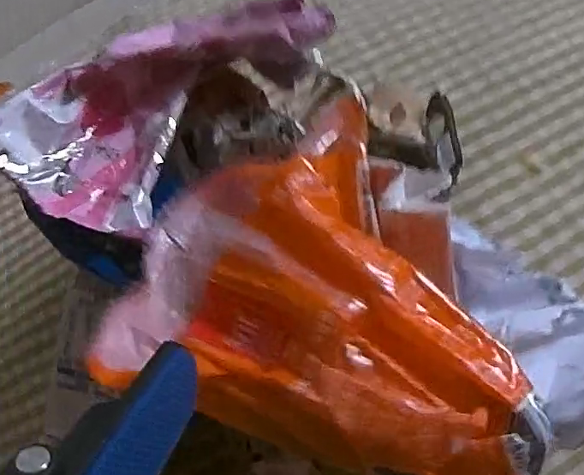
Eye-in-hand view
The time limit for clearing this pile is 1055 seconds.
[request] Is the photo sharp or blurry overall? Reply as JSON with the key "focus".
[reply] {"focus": "blurry"}
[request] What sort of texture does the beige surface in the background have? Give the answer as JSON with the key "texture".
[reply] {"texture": "ribbed or woven, with rows of repeating lines"}
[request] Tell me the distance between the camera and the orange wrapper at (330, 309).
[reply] 4.9 in
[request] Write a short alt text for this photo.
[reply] A blue-tipped gripper finger near a pile of crumpled wrappers, with a shiny orange one in front, on a beige textured surface.
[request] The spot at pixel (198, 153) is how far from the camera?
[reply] 7.3 in
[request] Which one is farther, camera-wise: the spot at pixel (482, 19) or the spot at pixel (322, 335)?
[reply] the spot at pixel (482, 19)
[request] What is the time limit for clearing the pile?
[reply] The time limit is 1055 seconds.
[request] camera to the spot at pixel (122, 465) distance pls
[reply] 3.2 in
